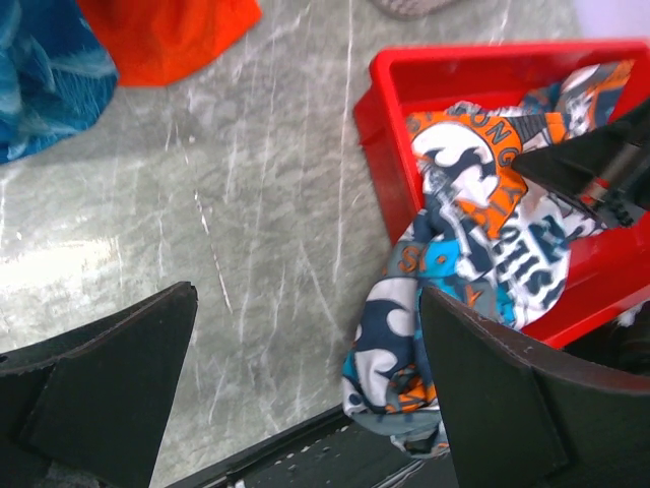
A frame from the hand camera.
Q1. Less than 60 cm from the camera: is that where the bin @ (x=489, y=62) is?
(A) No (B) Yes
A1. B

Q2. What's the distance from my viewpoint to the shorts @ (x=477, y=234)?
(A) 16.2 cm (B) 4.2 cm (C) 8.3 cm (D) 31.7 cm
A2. D

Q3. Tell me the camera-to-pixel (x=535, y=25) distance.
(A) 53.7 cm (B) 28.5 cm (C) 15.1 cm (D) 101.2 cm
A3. A

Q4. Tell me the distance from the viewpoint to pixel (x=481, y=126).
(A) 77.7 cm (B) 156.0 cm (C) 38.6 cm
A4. C

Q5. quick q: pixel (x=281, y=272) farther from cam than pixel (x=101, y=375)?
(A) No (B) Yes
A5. B

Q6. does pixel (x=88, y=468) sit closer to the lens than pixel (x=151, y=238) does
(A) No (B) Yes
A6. B

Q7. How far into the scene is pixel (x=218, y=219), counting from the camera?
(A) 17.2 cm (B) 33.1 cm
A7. B

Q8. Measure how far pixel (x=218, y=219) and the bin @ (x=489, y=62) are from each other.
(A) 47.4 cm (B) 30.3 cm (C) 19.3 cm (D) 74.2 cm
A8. B

